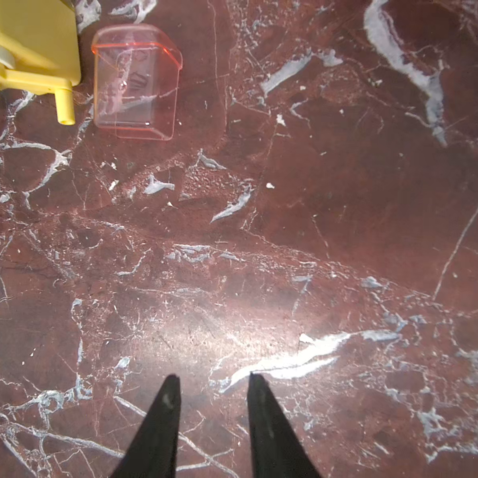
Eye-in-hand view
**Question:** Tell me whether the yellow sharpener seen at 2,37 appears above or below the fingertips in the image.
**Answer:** Above

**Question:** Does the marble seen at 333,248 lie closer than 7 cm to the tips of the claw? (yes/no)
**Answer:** No

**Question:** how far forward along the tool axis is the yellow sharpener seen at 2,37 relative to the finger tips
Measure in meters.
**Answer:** 0.123 m

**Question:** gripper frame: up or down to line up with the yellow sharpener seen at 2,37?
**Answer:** Up

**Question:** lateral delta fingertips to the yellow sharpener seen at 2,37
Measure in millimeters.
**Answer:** 123 mm to the left

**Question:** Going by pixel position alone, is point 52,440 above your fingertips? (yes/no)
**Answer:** No

